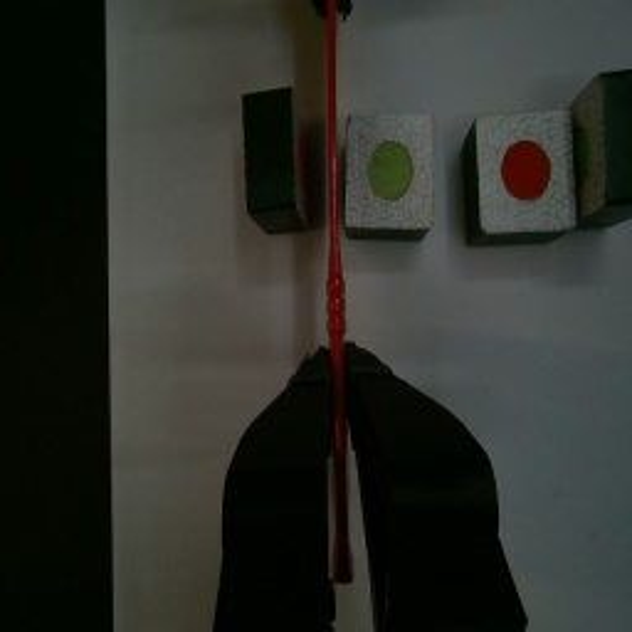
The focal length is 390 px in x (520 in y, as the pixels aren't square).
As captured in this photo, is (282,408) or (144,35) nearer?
(282,408)

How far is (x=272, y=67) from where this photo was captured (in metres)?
0.188

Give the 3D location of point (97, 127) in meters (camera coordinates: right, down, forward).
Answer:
(-0.115, -0.074, 0.198)

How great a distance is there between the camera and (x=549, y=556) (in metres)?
0.165

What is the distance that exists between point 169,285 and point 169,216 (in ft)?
0.085

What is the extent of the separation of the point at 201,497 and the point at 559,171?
0.620 feet

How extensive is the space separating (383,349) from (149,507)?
0.128 m

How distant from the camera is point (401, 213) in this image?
0.147m

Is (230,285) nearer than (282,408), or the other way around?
(282,408)

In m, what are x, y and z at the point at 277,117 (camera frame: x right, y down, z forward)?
(-0.015, -0.056, 0.145)

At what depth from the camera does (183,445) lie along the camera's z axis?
0.187 metres

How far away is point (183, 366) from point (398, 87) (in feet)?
0.469

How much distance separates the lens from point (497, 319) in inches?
6.72

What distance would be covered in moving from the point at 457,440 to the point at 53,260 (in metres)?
0.210

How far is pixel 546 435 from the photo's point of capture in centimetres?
16.7

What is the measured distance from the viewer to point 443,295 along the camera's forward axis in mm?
174

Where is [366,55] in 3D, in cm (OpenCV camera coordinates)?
(2.3, -9.3, 18.2)

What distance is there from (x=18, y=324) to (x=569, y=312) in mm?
269

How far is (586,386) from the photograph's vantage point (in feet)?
0.543

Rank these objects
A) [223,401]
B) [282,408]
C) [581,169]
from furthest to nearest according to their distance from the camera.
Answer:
1. [223,401]
2. [581,169]
3. [282,408]

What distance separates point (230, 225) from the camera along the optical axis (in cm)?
18.8

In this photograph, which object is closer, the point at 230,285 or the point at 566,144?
the point at 566,144

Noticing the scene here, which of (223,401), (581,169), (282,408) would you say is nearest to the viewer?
(282,408)
